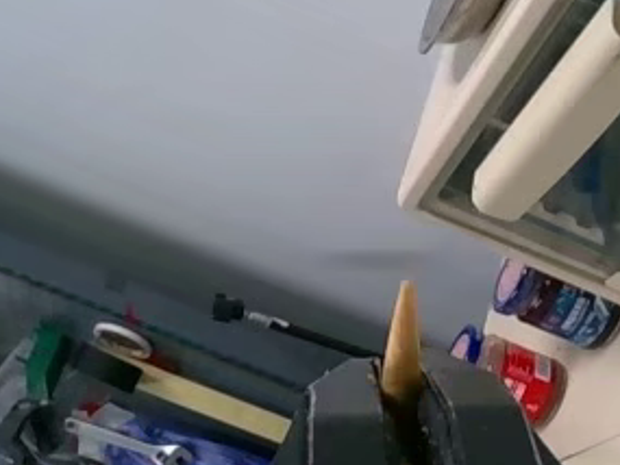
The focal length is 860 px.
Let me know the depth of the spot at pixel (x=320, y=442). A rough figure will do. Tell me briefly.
7 centimeters.
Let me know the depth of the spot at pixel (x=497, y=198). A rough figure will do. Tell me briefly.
41 centimeters.
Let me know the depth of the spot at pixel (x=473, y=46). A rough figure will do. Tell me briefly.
44 centimeters.
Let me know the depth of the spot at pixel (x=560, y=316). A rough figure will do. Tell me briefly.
63 centimeters.
